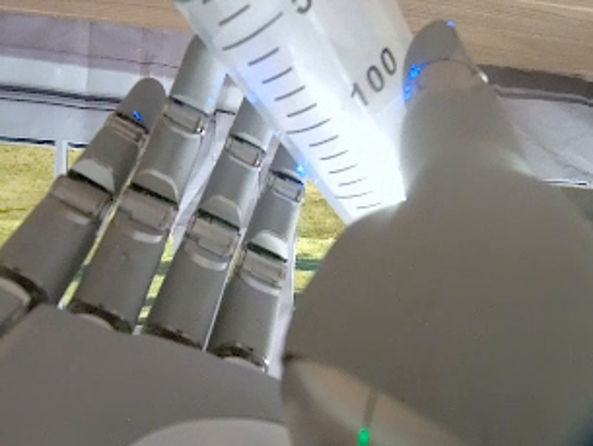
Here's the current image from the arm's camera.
The distance from the camera to the point at (x=175, y=12) is 17.3 inches.
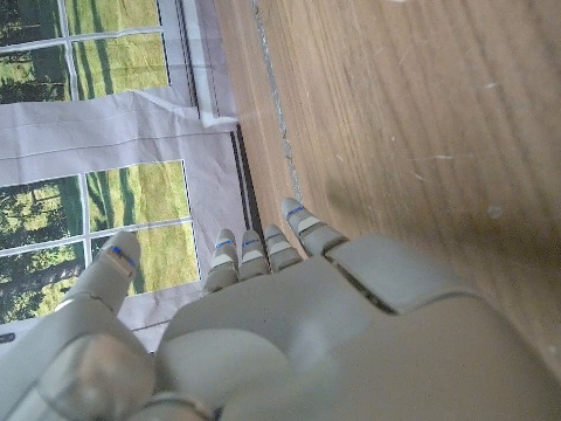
The distance from the camera to the point at (x=170, y=105) is 20.5 inches.
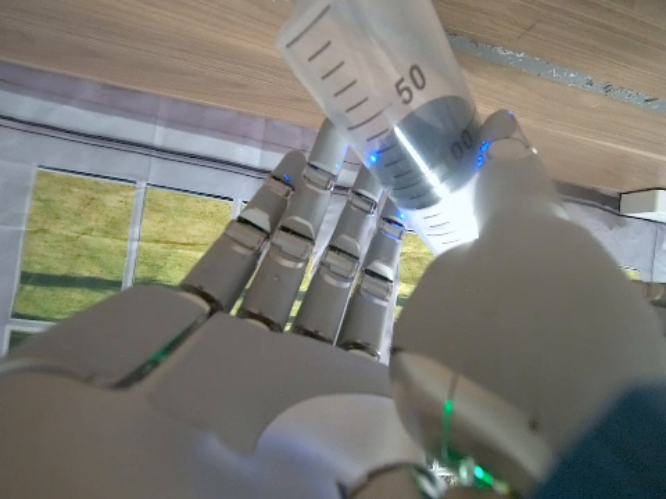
The distance from the camera to the point at (x=591, y=53) is 10.5 inches.
